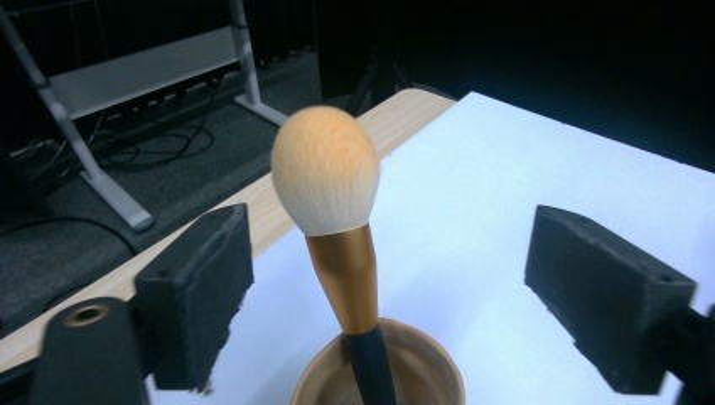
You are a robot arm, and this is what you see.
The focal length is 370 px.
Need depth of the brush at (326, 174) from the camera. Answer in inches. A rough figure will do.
about 6 in

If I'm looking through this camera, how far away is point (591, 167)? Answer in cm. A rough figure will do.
about 39 cm

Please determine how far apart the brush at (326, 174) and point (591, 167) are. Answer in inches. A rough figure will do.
about 14 in

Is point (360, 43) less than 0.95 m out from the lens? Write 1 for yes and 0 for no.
0

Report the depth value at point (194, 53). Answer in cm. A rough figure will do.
about 150 cm

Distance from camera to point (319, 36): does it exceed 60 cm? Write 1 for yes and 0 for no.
1

